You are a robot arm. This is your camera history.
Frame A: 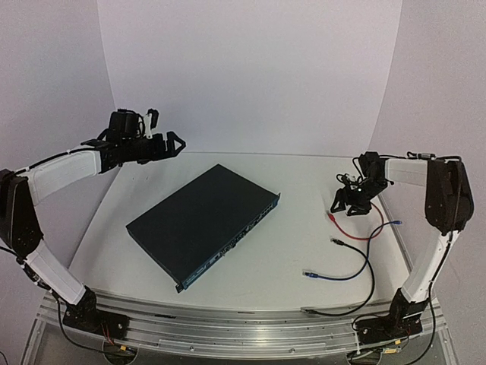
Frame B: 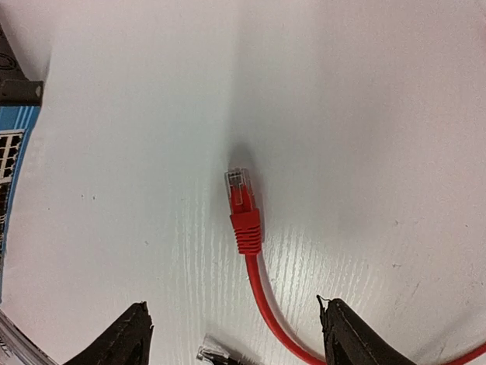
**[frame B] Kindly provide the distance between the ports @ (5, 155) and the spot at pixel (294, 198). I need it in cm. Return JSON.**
{"value_cm": 24.8}

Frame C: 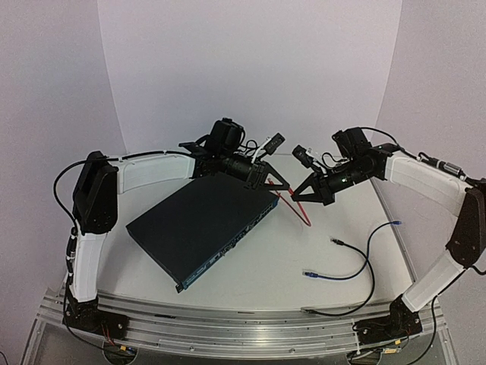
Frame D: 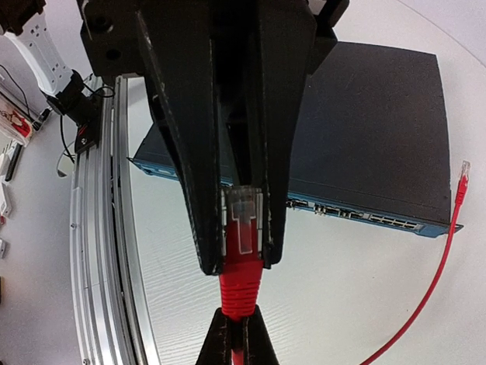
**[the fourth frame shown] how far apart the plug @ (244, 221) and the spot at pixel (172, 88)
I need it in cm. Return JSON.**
{"value_cm": 3.9}

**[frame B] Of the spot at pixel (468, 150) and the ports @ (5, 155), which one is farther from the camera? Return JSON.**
{"value": "ports @ (5, 155)"}

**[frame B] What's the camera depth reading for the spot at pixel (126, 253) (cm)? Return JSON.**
{"value_cm": 17.4}

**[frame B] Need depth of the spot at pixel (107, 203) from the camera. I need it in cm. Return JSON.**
{"value_cm": 17.1}

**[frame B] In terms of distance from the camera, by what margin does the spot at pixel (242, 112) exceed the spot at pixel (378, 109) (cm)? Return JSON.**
{"value_cm": 2.0}

